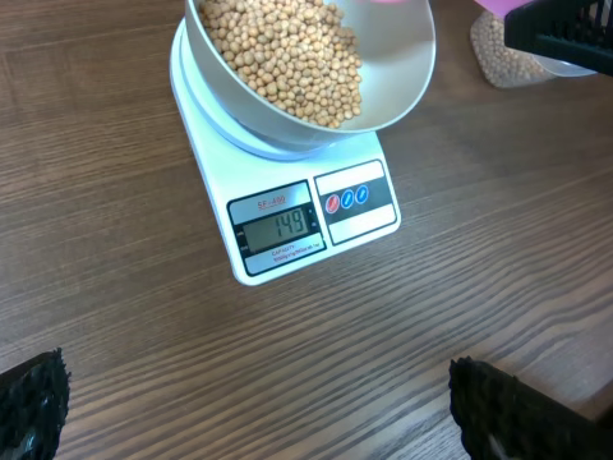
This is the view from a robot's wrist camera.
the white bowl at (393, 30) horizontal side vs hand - Right
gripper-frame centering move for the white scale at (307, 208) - 0.03 meters to the right and 0.05 meters down
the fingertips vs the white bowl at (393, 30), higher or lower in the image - Lower
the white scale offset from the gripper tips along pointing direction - 0.22 meters
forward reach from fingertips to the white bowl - 0.26 meters
